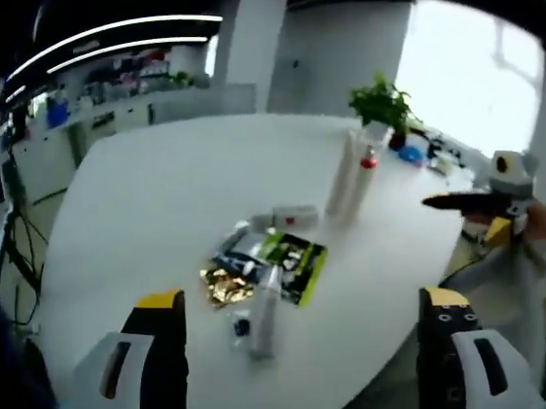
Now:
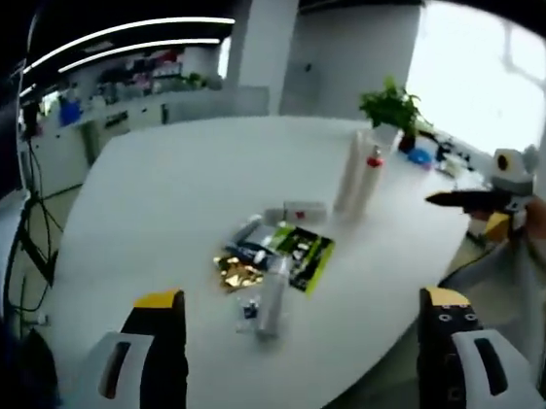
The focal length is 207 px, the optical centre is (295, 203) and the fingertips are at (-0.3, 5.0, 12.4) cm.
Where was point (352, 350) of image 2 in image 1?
[352, 362]
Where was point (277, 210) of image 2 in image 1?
[266, 216]
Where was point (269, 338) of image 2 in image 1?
[263, 358]
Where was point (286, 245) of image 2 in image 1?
[276, 254]
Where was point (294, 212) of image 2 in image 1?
[284, 218]
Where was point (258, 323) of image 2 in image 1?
[250, 342]
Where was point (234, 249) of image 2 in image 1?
[220, 260]
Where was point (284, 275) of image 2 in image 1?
[275, 289]
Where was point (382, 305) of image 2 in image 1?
[380, 313]
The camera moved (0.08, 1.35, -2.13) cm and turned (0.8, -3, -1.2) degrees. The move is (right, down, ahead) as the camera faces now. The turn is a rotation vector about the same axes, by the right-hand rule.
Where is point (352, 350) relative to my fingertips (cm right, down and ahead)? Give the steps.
In image 1: (352, 362)
Lens distortion: too large to triangulate
Depth ≈ 19.8 cm
Right of the camera ≈ 7.0 cm
Down from the camera ≈ 17.8 cm
From the fingertips = (right, down, depth) − fingertips = (7.0, 17.8, 19.8) − (-0.3, 5.0, 12.4) = (7.3, 12.8, 7.4) cm
Between the fingers? no
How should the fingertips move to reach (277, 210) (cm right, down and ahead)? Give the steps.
In image 1: (266, 216)
Lens distortion: small
Corrected for the turn = (266, 216) rotated by (-0.8, 3, 1.2) degrees = (277, 218)
Shift in y = 218 − 210 = 8 px, too small to triangulate
Depth ≈ 37.3 cm
Right of the camera ≈ -3.1 cm
Down from the camera ≈ 1.1 cm
From the fingertips = (right, down, depth) − fingertips = (-3.1, 1.1, 37.3) − (-0.3, 5.0, 12.4) = (-2.8, -3.9, 24.9) cm
Between the fingers? no
